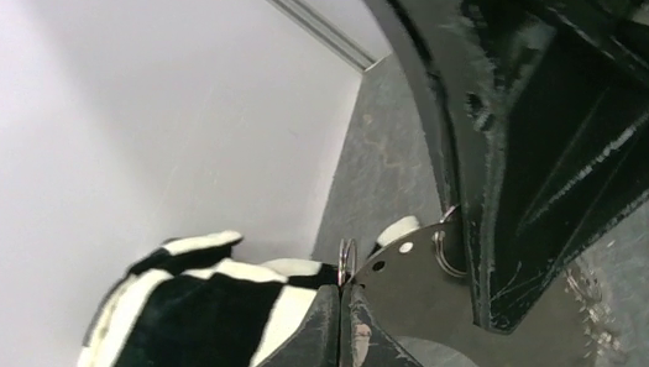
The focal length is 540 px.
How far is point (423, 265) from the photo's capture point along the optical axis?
152 mm

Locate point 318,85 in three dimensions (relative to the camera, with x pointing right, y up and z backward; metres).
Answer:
(-0.010, 0.173, -0.980)

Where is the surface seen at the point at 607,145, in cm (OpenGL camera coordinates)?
(6.8, 0.9, -12.6)

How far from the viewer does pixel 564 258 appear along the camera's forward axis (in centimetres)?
14.7

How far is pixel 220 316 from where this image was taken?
0.543 metres

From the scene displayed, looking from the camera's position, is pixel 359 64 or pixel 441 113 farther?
pixel 359 64

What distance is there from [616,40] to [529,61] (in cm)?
1.6

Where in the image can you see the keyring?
(443, 260)

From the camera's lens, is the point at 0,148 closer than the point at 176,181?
Yes

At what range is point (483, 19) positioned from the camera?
0.099 m

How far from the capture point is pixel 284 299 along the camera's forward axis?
21.46 inches

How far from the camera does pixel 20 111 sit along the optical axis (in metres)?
0.686

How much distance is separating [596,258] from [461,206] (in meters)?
0.353

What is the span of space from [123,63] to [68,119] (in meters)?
0.116

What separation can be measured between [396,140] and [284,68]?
0.869ft

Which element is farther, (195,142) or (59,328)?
(195,142)

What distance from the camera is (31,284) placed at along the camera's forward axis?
637 millimetres

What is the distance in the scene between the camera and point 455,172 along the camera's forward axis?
134 mm
